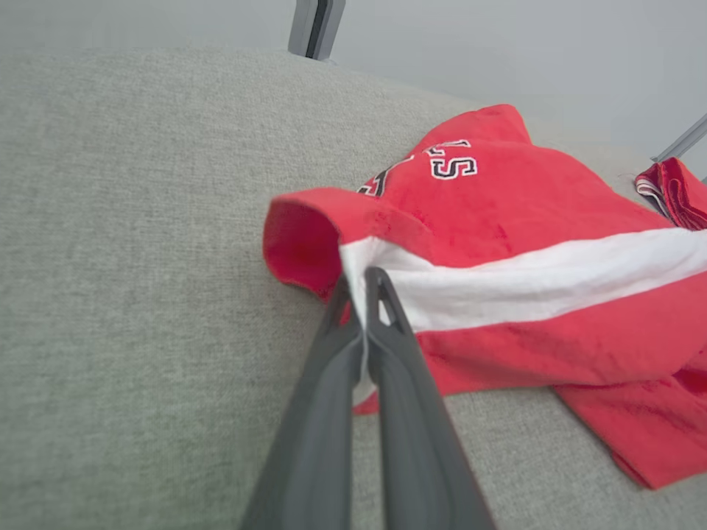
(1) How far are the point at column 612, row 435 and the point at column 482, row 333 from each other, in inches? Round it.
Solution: Around 3 in
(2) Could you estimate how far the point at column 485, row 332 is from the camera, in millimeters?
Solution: Around 131 mm
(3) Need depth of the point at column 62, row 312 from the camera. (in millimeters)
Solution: Around 115 mm
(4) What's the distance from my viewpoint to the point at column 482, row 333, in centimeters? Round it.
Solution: Around 13 cm
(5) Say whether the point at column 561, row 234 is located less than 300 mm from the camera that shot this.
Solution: Yes
